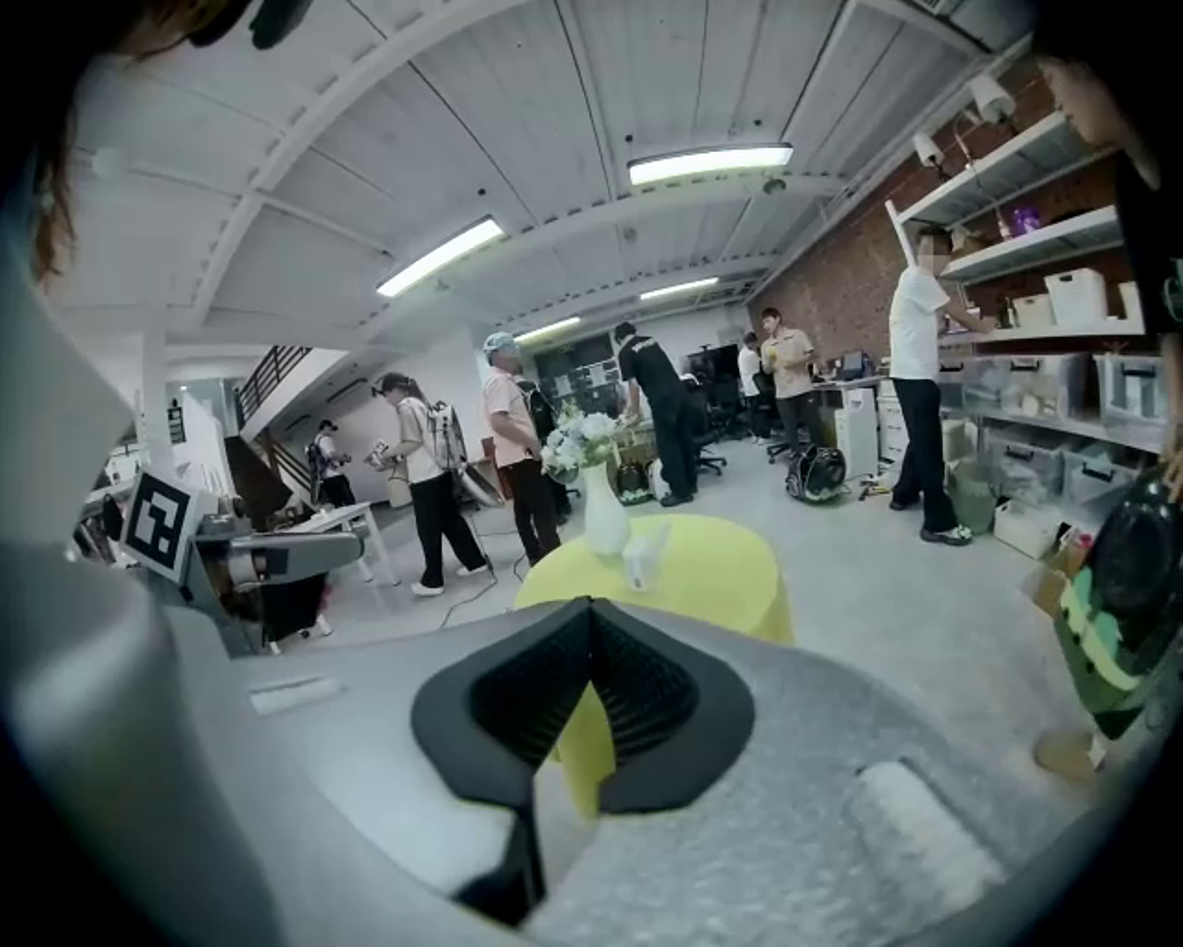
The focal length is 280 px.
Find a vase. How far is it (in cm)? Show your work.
Position in the image: (605, 518)
Endpoints: (605, 464), (607, 553)
Span in the image = √((607 − 605)² + (553 − 464)²) = 89 px
Real span ≈ 18.4 cm
Depth = focal length × real span ÷ span in the image = 280 × 18.4 ÷ 89 = 57.9 cm
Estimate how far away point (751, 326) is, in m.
4.705
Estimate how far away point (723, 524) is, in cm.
58.8
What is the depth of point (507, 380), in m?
1.548
